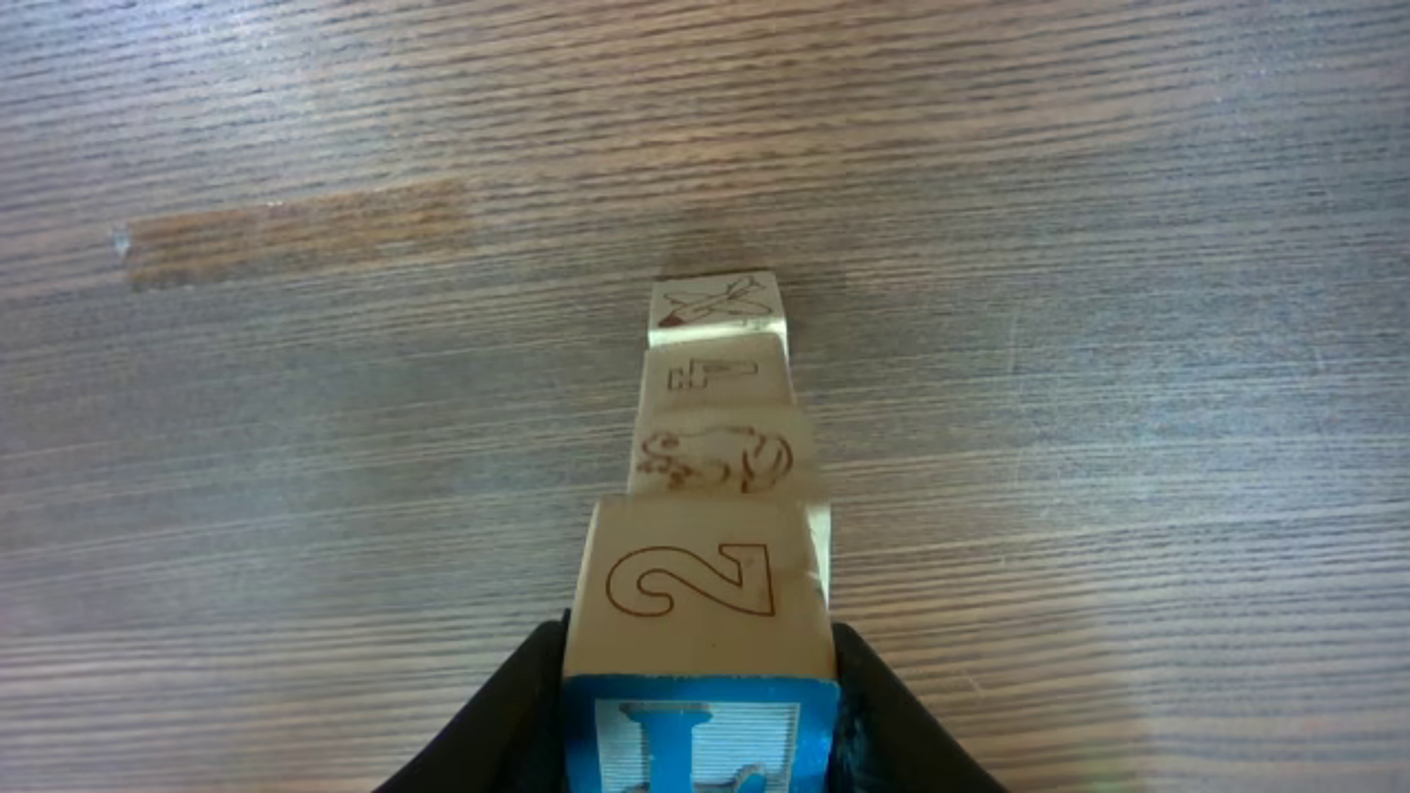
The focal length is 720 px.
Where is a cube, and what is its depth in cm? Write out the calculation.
Location: (697, 657)
Edges: (567, 644), (831, 644)
Apparent size = 831 - 567 = 264 px
Actual size: about 2.9 cm
Depth = focal length * actual size / apparent size = 720 * 2.9 / 264 = 7.9 cm
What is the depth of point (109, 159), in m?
0.166
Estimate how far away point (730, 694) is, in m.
0.075
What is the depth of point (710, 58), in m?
0.155
